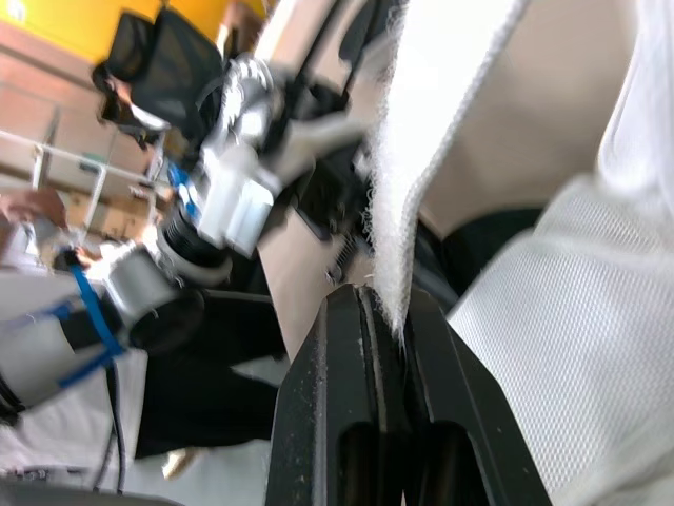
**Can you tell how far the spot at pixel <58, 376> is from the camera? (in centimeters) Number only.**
29.9

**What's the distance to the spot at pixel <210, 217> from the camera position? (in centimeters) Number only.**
18.8

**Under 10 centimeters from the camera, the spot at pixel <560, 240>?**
No

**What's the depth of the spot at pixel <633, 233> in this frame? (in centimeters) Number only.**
15.5

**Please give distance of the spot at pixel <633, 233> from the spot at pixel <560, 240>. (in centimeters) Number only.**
2.7

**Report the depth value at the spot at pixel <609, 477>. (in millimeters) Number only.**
133

